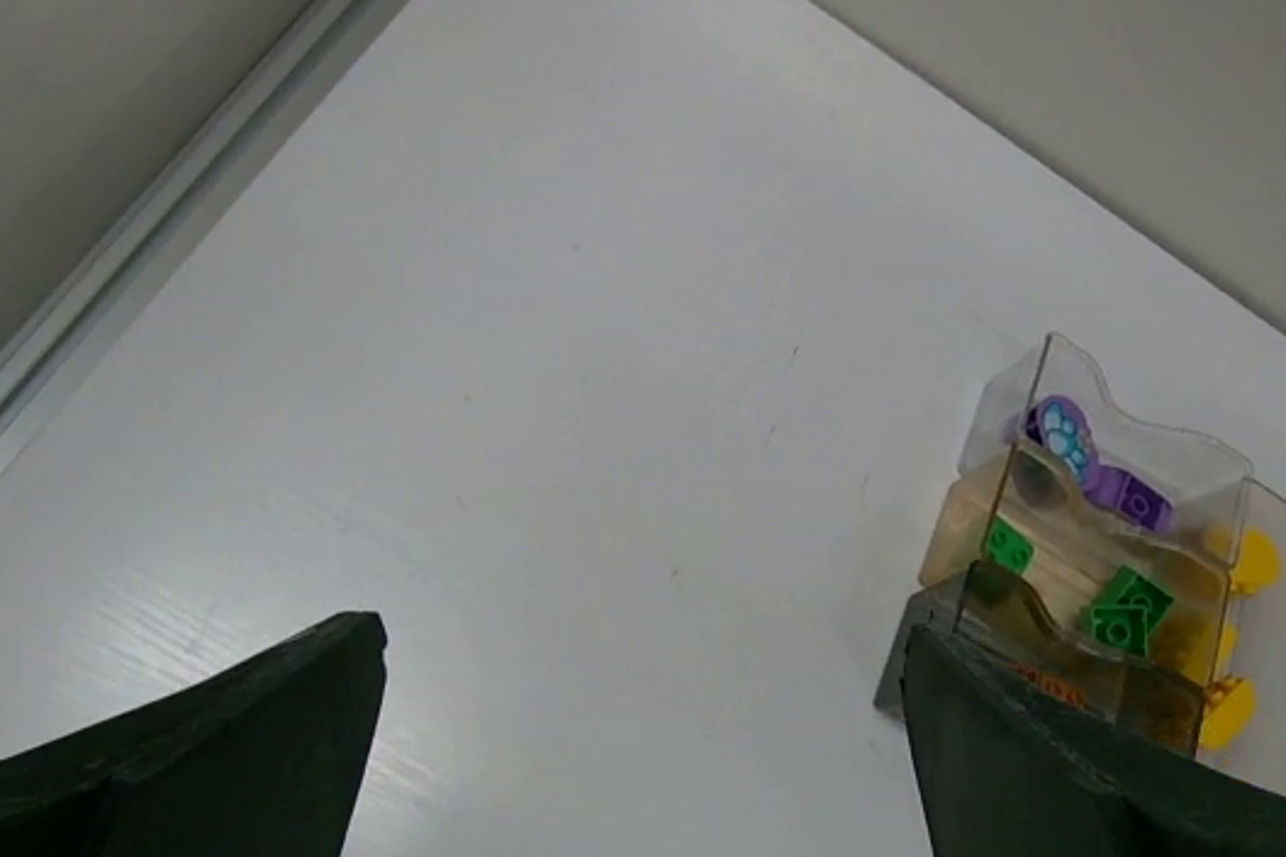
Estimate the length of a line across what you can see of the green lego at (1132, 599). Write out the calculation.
Physical span ≈ 3.7 cm
Edges: (1106, 584), (1163, 617)
Span in pixels = √((1163 - 1106)² + (617 - 584)²) = 66 px
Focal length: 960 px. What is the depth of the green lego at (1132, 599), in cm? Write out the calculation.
Distance = focal length × physical span / span in pixels = 960 × 3.7 / 66 = 53.8 cm
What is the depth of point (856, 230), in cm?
61.4
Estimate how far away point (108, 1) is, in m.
0.41
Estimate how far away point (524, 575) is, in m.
0.48
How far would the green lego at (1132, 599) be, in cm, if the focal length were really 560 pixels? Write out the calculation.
Distance = focal length × physical span / span in pixels = 560 × 3.7 / 66 = 31.4 cm
